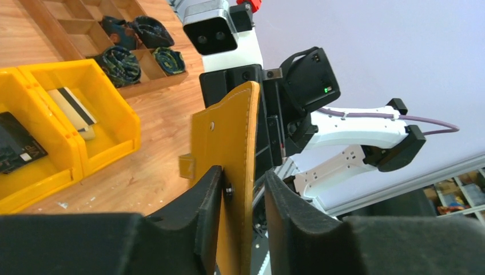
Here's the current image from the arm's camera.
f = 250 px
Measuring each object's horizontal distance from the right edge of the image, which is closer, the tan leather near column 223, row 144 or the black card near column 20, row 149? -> the tan leather
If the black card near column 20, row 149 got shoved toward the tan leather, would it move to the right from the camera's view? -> yes
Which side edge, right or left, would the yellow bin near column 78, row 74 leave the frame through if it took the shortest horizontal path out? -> left
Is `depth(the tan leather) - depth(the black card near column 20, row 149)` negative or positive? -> negative
